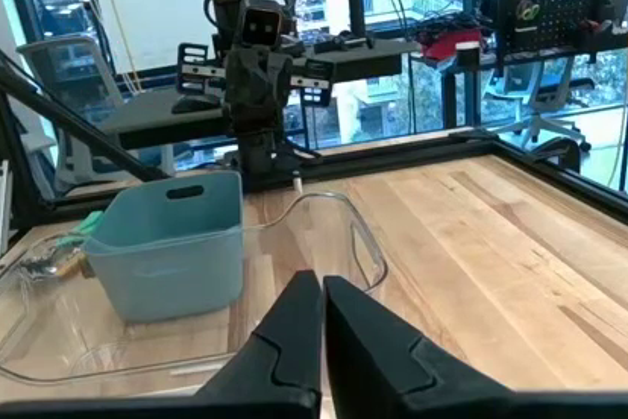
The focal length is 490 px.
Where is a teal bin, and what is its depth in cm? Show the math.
Location: (164, 245)
Edge pixels: (90, 261), (241, 238)
Size in pixels = √((241 − 90)² + (261 − 238)²) = 153 px
Physical size ≈ 13.2 cm
Depth = focal length × physical size ÷ size in pixels = 490 × 13.2 ÷ 153 = 42.3 cm
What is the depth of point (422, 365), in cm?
6.5
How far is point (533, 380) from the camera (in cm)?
32.0
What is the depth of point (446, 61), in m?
2.488
